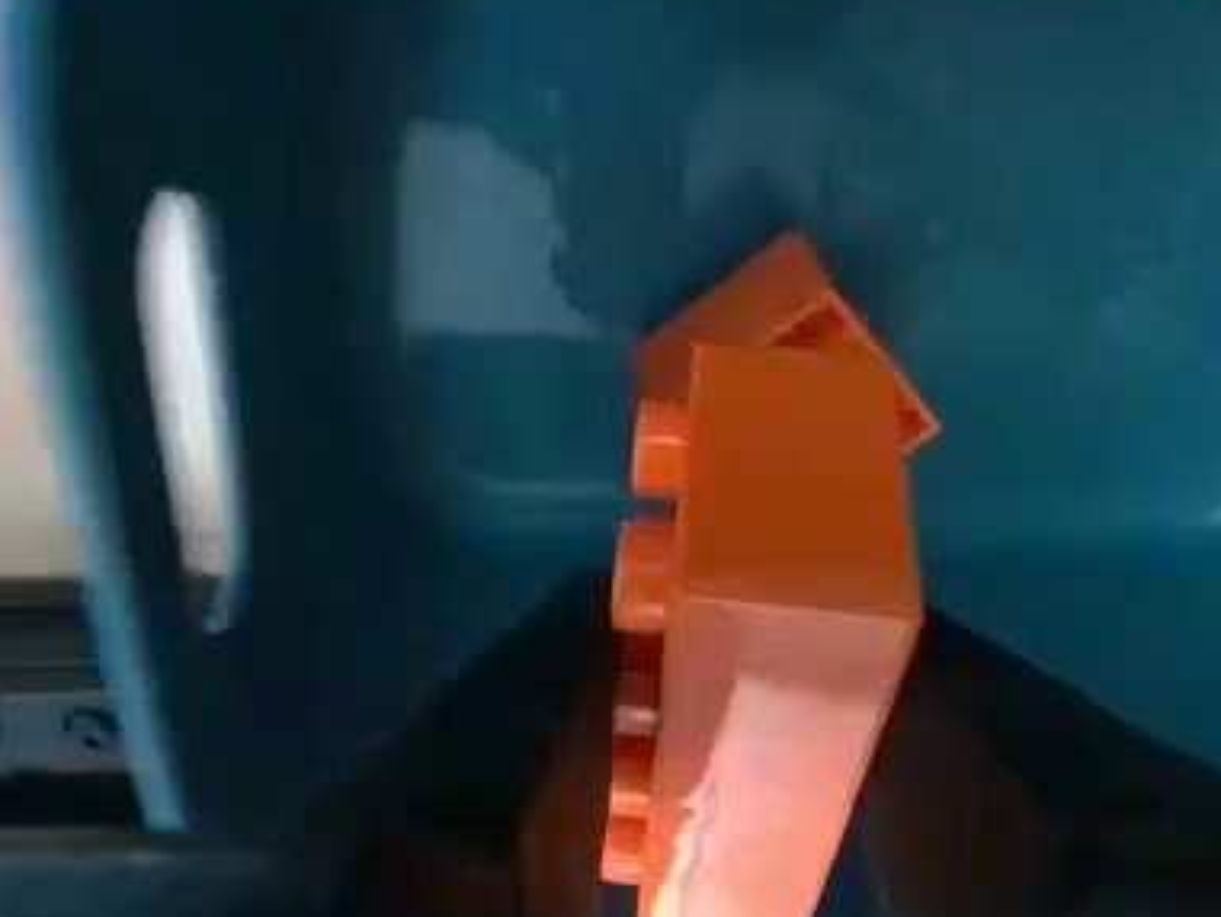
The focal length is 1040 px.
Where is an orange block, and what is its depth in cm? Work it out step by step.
Position in the image: (748, 630)
Endpoints: (661, 649), (911, 649)
Apparent size = 911 − 661 = 250 px
Physical size ≈ 2.0 cm
Depth = focal length × physical size / apparent size = 1040 × 2.0 / 250 = 8.3 cm
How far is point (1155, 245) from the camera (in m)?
0.169
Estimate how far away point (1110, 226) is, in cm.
16.5
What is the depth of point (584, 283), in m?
0.162
